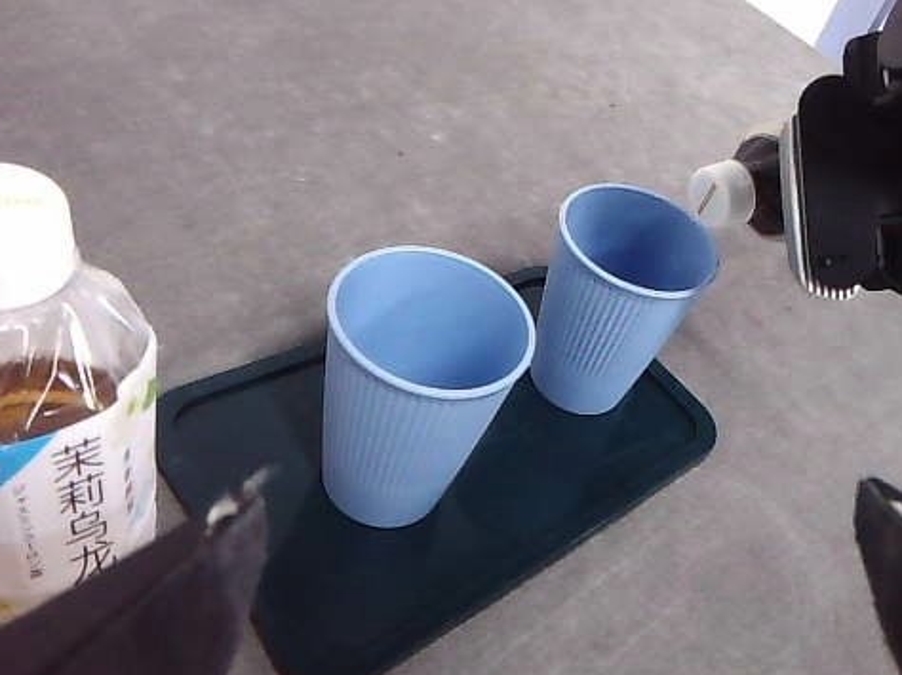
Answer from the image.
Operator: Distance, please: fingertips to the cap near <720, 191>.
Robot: 31.4 cm.
